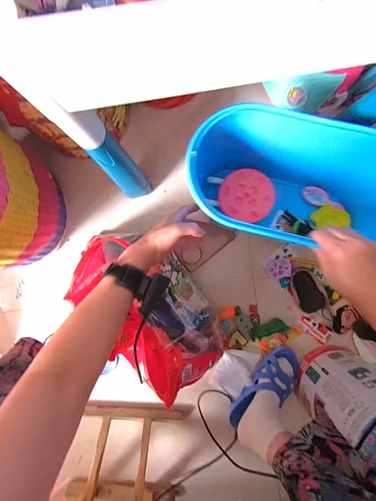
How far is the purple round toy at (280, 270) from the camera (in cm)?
63.2
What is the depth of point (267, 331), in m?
0.630
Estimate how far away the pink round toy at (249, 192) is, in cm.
50.7
